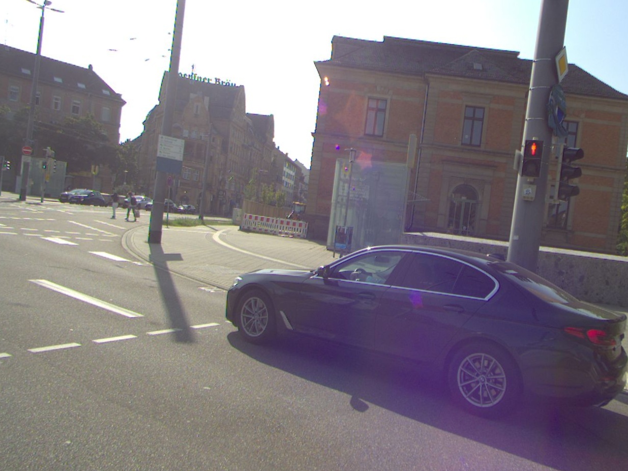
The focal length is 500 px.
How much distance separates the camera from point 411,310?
16.6 feet

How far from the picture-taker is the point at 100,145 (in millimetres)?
82793

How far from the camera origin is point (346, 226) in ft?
64.6

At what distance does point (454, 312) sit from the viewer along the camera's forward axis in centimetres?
468

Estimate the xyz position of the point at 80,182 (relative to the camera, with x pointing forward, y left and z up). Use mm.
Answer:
(81723, 35579, 7829)

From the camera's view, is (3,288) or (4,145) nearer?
(3,288)

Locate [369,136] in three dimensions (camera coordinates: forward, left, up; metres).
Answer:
(32.25, -3.65, 6.19)

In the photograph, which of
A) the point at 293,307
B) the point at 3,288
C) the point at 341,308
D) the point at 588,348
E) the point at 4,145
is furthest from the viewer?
the point at 4,145

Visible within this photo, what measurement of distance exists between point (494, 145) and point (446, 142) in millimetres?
2979

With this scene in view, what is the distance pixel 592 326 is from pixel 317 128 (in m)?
29.4

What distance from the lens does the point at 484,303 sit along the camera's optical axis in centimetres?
448

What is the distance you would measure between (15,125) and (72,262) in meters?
69.0

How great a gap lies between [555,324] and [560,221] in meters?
33.6

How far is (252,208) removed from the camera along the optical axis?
39272 mm

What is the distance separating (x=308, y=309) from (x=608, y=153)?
102 ft

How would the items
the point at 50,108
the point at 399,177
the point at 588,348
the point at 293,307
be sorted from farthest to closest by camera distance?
the point at 50,108 → the point at 399,177 → the point at 293,307 → the point at 588,348

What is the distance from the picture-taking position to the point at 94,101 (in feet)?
268

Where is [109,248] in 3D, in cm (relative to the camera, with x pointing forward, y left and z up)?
(1593, 609, -38)

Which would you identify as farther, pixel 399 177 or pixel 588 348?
pixel 399 177

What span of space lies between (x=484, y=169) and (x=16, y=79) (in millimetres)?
71249

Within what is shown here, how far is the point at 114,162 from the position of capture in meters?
76.1

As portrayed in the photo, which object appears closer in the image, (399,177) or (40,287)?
(40,287)

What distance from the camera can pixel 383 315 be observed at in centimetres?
506
